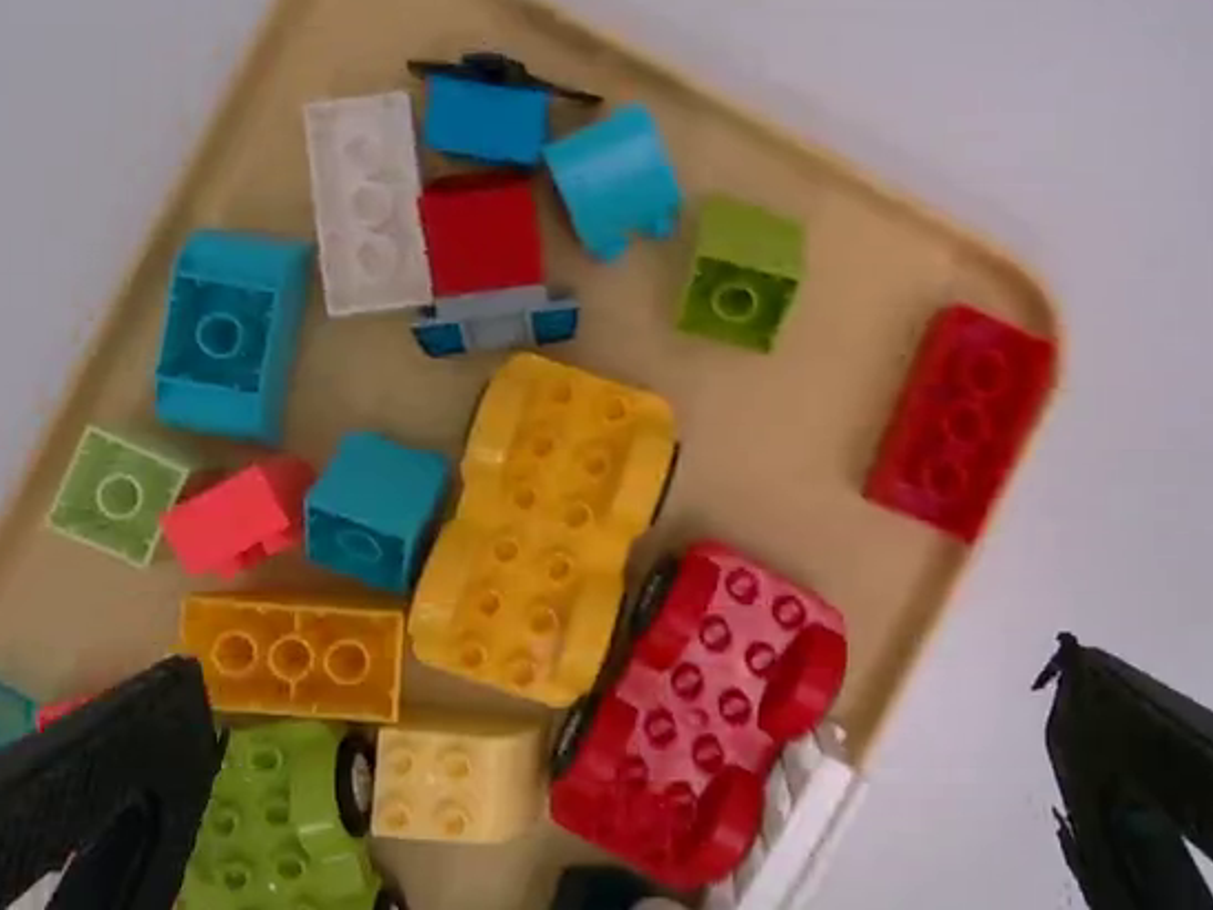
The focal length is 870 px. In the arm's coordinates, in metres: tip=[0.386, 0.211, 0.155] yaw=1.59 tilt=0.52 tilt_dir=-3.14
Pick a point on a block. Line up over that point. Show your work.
Block: pixel (377, 499)
Spot straight below the gripper: (629, 541)
Error right in the image ~ -0.072 m
Error up in the image ~ 0.012 m
Image right, in the arm's axes = (cos(yaw), sin(yaw)) = (cos(1.59), sin(1.59)) = (-0.019, 1.000)
Image up, in the arm's axes = (-sin(yaw), cos(yaw)) = (-1.000, -0.019)
Move = error right * image right + error up * image up = -0.072 * (-0.019, 1.000) + 0.012 * (-1.000, -0.019) = (-0.011, -0.072) m
Goal = tip + move = (0.386, 0.211) + (-0.011, -0.072) = (0.375, 0.139) m
Length of the move = sqrt((-0.011)**2 + (-0.072)**2) = 0.073 m
Lined up to begin with (within 0.02 m)? 0.073 >= 0.02, so no
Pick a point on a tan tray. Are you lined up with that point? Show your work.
Tan tray: pixel (780, 428)
Spot straight below the gripper: (629, 541)
Error right in the image ~ 0.048 m
Error up in the image ~ 0.032 m
Image right, in the arm's axes = (cos(yaw), sin(yaw)) = (cos(1.59), sin(1.59)) = (-0.019, 1.000)
Image up, in the arm's axes = (-sin(yaw), cos(yaw)) = (-1.000, -0.019)
Move = error right * image right + error up * image up = 0.048 * (-0.019, 1.000) + 0.032 * (-1.000, -0.019) = (-0.033, 0.047) m
Goal = tip + move = (0.386, 0.211) + (-0.033, 0.047) = (0.353, 0.258) m
Length of the move = sqrt((-0.033)**2 + 0.047**2) = 0.057 m
Lined up (within 0.02 m)? 0.057 >= 0.02, so no
